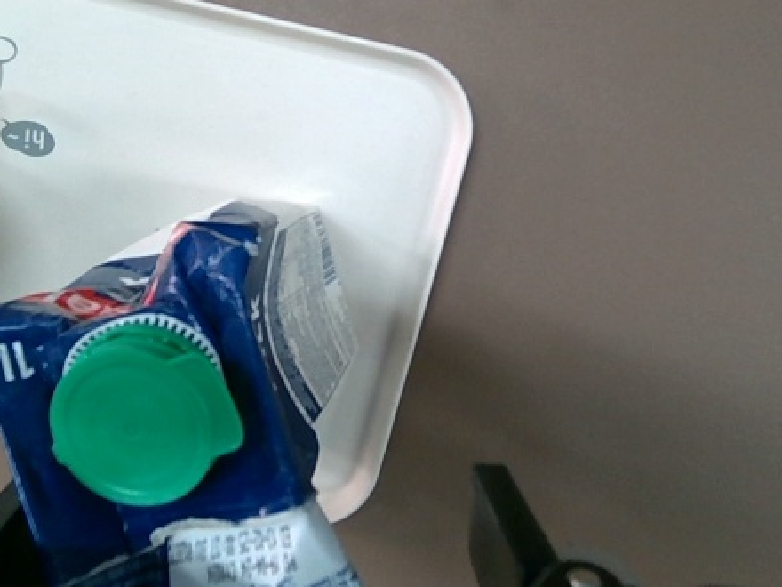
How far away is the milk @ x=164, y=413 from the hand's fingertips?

Approximately 71 millimetres.

